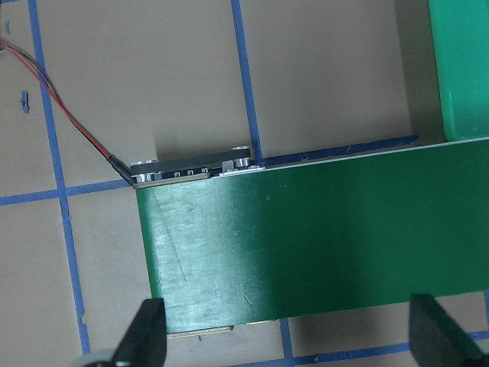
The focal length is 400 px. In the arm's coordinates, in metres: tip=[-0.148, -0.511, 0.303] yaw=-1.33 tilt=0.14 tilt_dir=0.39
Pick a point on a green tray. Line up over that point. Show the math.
Green tray: pixel (479, 35)
Where the gripper would land: (273, 224)
Offset right in the picture ≈ 0.243 m
Offset up in the picture ≈ 0.203 m
Picture right, in the arm's axes = (cos(yaw), sin(yaw)) = (cos(-1.33), sin(-1.33)) = (0.238, -0.971)
Picture up, in the arm's axes = (-sin(yaw), cos(yaw)) = (0.971, 0.238)
Move = offset right × picture right + offset up × picture up = 0.243 × (0.238, -0.971) + 0.203 × (0.971, 0.238) = (0.255, -0.188) m
Target = tip + move = (-0.148, -0.511) + (0.255, -0.188) = (0.107, -0.699) m
Distance to move = √(0.255² + (-0.188)²) = 0.317 m
Already lined up (within 0.02 m)? 0.317 ≥ 0.02, so no
